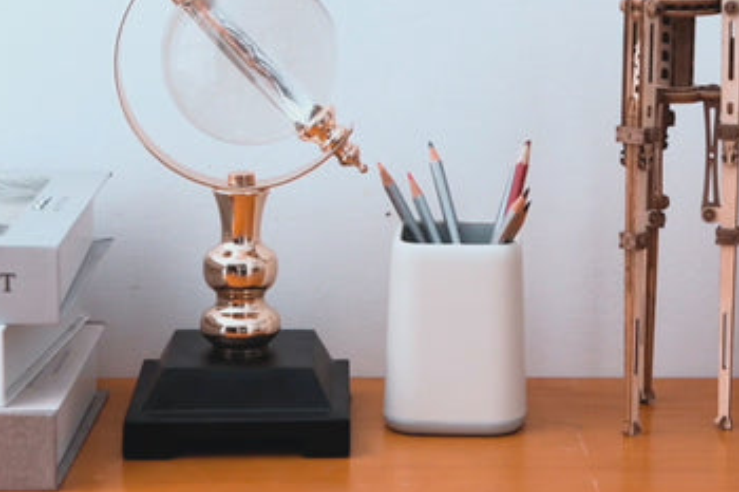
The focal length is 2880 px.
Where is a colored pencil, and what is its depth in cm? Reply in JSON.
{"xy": [444, 195], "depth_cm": 141.9}
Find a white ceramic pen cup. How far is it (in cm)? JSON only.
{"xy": [455, 336], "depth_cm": 138.6}
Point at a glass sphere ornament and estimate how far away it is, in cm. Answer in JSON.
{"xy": [233, 112], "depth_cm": 137.0}
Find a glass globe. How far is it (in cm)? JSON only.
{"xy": [250, 58], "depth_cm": 136.6}
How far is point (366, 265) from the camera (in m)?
1.501
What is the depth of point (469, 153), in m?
1.494
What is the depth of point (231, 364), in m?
1.374
